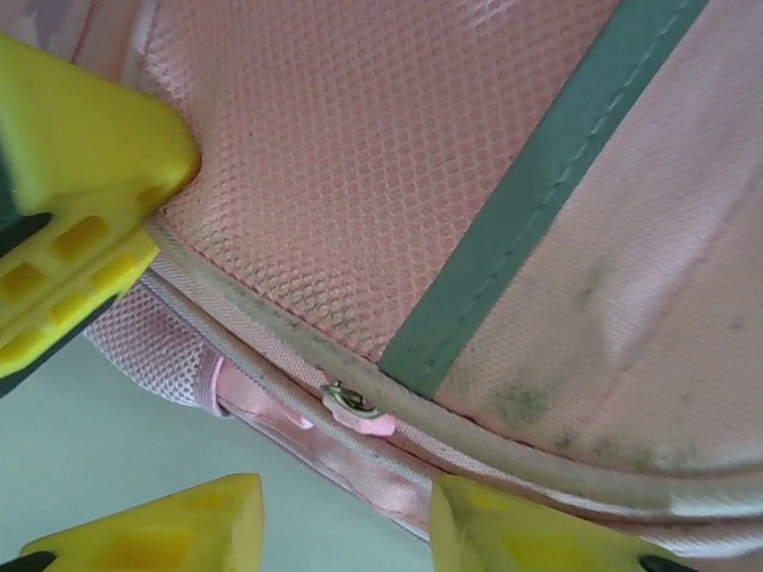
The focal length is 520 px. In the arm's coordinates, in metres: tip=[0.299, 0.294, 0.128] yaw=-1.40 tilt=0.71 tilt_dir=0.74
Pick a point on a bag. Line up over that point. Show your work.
Bag: at (554, 345)
Where the gripper would land: (397, 474)
Gap right in the image ~ 0.035 m
Gap up in the image ~ 0.028 m
Image right, in the arm's axes = (cos(yaw), sin(yaw)) = (cos(-1.40), sin(-1.40)) = (0.170, -0.985)
Image up, in the arm's axes = (-sin(yaw), cos(yaw)) = (0.985, 0.170)
Move = gap right * image right + gap up * image up = 0.035 * (0.170, -0.985) + 0.028 * (0.985, 0.170) = (0.034, -0.030) m
Goal = tip + move = (0.299, 0.294) + (0.034, -0.030) = (0.333, 0.264) m
Distance to move = sqrt(0.034**2 + (-0.030)**2) = 0.045 m
Lined up before the move (within 0.02 m)? 0.045 >= 0.02, so no
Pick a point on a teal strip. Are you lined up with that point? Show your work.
Teal strip: at (645, 29)
Where the gripper would land: (397, 474)
Gap right in the image ~ 0.050 m
Gap up in the image ~ 0.075 m
Image right, in the arm's axes = (cos(yaw), sin(yaw)) = (cos(-1.40), sin(-1.40)) = (0.170, -0.985)
Image up, in the arm's axes = (-sin(yaw), cos(yaw)) = (0.985, 0.170)
Move = gap right * image right + gap up * image up = 0.050 * (0.170, -0.985) + 0.075 * (0.985, 0.170) = (0.082, -0.037) m
Goal = tip + move = (0.299, 0.294) + (0.082, -0.037) = (0.381, 0.257) m
Distance to move = sqrt(0.082**2 + (-0.037)**2) = 0.090 m
Lined up (within 0.02 m)? 0.090 >= 0.02, so no
